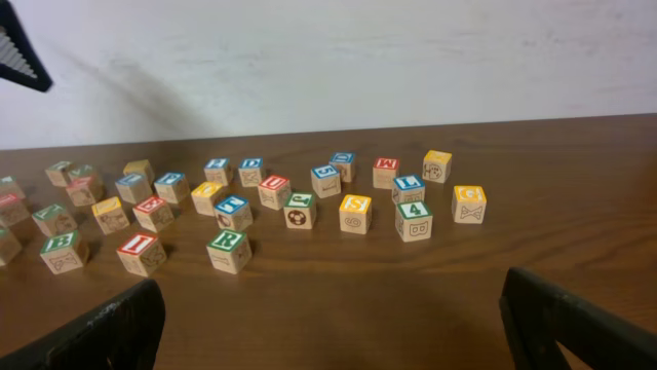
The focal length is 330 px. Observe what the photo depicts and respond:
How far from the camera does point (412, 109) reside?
591 millimetres

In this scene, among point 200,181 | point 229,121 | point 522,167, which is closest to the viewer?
point 522,167

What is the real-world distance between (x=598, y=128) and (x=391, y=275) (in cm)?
47.5

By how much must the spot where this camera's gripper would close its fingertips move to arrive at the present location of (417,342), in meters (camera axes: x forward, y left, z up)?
(0.159, -0.071, -0.087)

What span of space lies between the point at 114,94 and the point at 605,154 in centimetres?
80.5

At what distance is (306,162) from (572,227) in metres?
0.347

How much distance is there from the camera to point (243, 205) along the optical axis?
1.246 ft

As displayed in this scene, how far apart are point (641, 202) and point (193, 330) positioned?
48.6 cm

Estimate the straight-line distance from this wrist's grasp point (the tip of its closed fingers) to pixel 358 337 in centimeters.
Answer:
19.1

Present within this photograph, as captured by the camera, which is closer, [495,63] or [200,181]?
[200,181]

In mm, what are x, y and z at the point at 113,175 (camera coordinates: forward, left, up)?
(540, 346, 13)

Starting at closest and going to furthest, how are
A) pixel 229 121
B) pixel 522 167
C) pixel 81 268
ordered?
pixel 81 268
pixel 522 167
pixel 229 121

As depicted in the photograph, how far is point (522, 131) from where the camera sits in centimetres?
55.2

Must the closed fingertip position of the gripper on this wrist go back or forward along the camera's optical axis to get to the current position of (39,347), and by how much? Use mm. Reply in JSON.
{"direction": "back", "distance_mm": 33}

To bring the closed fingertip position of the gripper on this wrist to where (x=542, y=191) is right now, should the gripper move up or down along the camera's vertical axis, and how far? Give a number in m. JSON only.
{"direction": "up", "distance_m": 0.025}

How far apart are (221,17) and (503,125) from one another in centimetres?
50.5

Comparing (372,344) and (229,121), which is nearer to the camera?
(372,344)

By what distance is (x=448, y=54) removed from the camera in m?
0.539

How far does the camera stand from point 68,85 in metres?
0.603

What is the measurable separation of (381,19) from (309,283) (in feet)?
1.368

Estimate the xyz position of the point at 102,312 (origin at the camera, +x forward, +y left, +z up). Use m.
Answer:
(0.074, 0.050, -0.029)

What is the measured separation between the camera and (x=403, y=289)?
0.981ft

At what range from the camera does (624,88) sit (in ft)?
1.813

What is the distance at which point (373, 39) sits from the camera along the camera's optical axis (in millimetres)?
534

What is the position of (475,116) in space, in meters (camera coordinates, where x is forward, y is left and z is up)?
(0.592, -0.269, 0.119)

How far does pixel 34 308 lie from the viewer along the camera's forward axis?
0.315 metres
